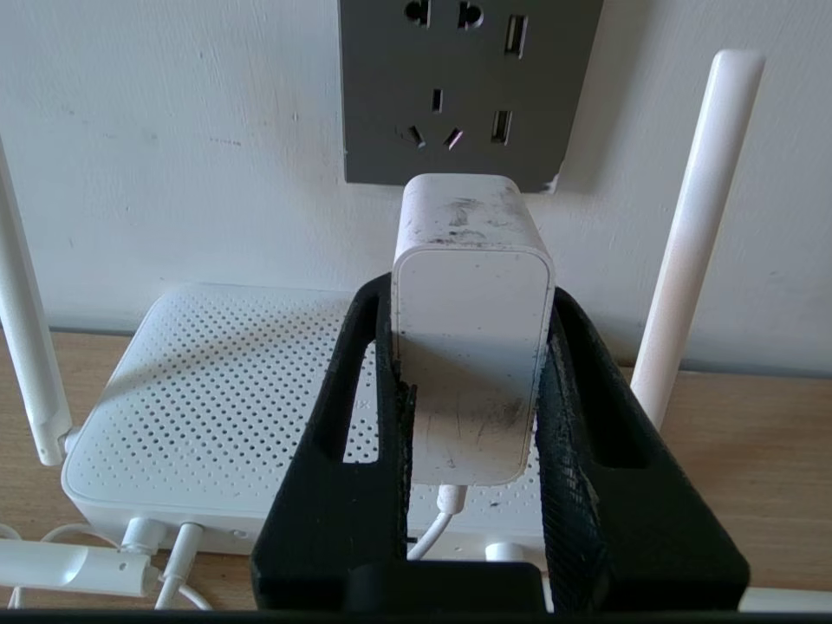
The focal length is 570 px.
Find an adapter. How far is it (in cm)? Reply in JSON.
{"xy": [471, 347], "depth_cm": 10.7}
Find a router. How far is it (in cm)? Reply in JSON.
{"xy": [206, 406], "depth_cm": 24.4}
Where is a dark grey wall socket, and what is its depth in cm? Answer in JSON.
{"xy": [467, 86], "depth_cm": 20.7}
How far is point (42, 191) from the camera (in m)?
0.244
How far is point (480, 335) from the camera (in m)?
0.106
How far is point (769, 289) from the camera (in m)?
0.271
